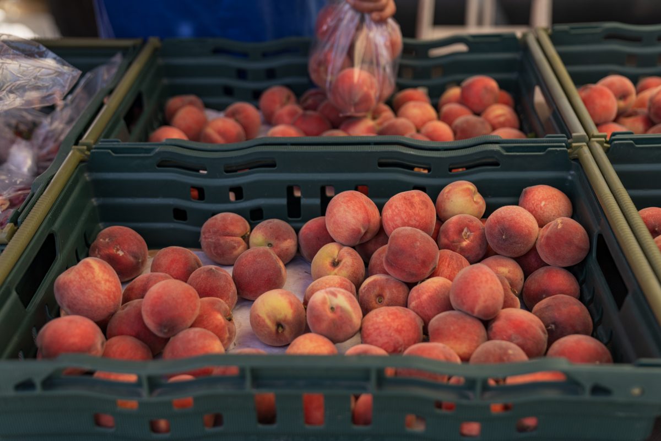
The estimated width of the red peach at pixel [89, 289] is seven centimetres.
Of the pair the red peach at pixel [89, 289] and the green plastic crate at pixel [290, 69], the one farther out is the green plastic crate.
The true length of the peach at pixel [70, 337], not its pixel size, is six centimetres.
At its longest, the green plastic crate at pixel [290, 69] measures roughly sixty-five centimetres.
